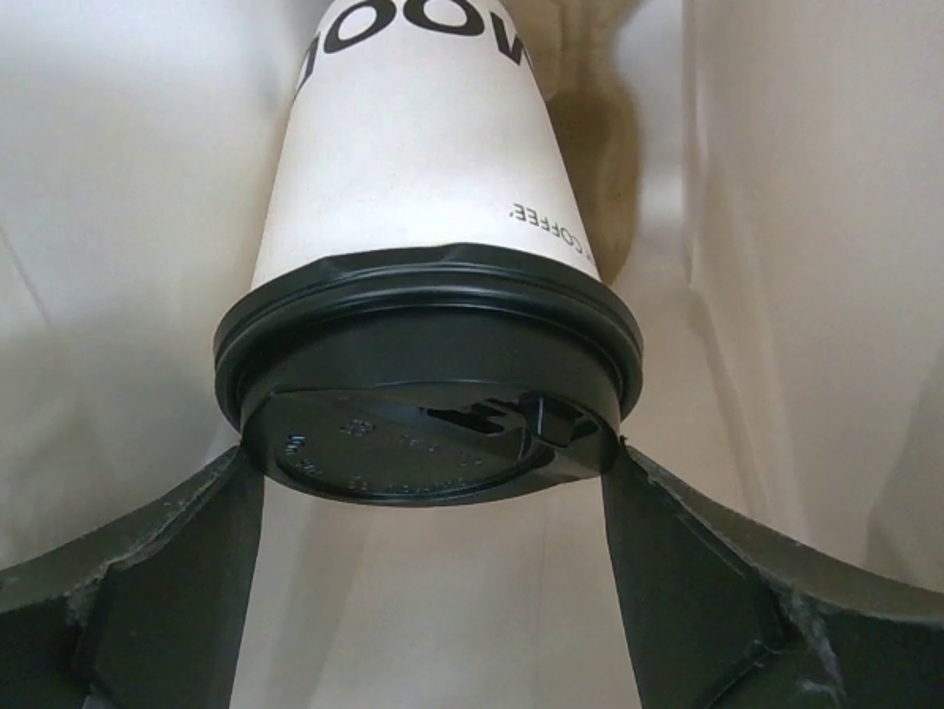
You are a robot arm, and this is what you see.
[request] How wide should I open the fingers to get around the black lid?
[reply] Just about 0.081 meters.
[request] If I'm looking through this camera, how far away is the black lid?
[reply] Around 0.110 meters.
